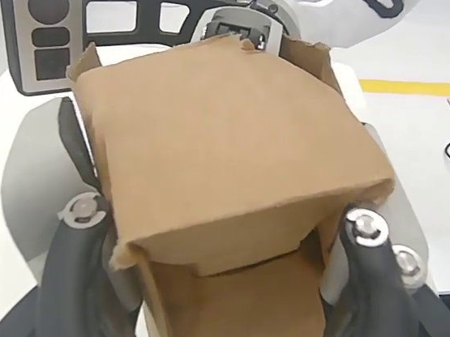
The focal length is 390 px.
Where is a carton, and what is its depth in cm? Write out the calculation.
Location: (230, 157)
Edges: (115, 222), (389, 163)
Size in the image = sqrt((389 - 115)**2 + (222 - 163)**2) = 280 px
Physical size ~ 7.0 cm
Distance from the camera = focal length * physical size / size in the image = 390 * 7.0 / 280 = 9.8 cm
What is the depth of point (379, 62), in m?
1.877
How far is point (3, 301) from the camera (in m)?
0.348
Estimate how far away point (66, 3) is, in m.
0.179
